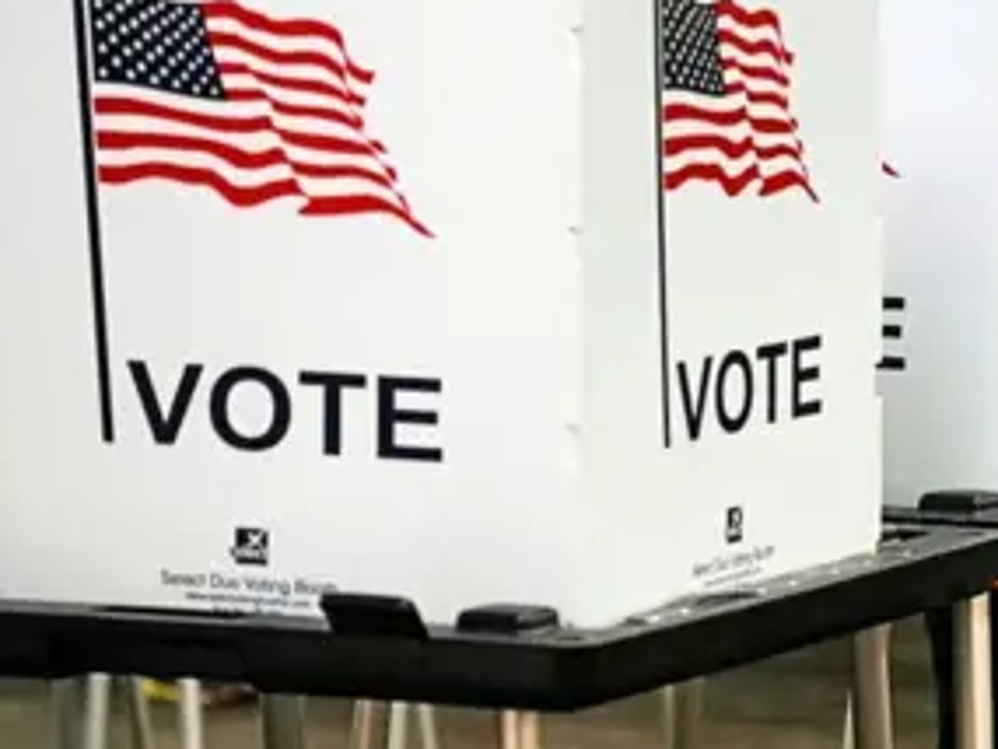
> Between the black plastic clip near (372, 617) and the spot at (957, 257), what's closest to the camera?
the black plastic clip near (372, 617)
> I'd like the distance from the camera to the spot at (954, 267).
3.87 metres
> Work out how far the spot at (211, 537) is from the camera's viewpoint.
3.29 metres
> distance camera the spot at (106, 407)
3.31 metres
